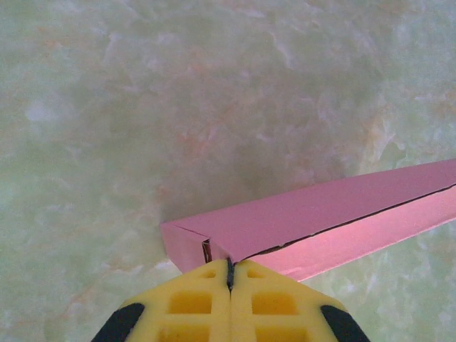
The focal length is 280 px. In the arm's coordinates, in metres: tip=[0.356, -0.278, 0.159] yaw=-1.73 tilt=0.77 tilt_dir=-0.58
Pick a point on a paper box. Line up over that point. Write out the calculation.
Paper box: pixel (320, 211)
Where the gripper would land: (201, 247)
Gap right in the picture ≈ 0.069 m
Gap up in the picture ≈ 0.019 m
Picture right, in the arm's axes = (cos(yaw), sin(yaw)) = (cos(-1.73), sin(-1.73)) = (-0.159, -0.987)
Picture up, in the arm's axes = (-sin(yaw), cos(yaw)) = (0.987, -0.159)
Move = gap right × picture right + gap up × picture up = 0.069 × (-0.159, -0.987) + 0.019 × (0.987, -0.159) = (0.008, -0.071) m
Goal = tip + move = (0.356, -0.278) + (0.008, -0.071) = (0.364, -0.349) m
Distance to move = √(0.008² + (-0.071)²) = 0.071 m
Lined up already (within 0.02 m)? 0.071 ≥ 0.02, so no
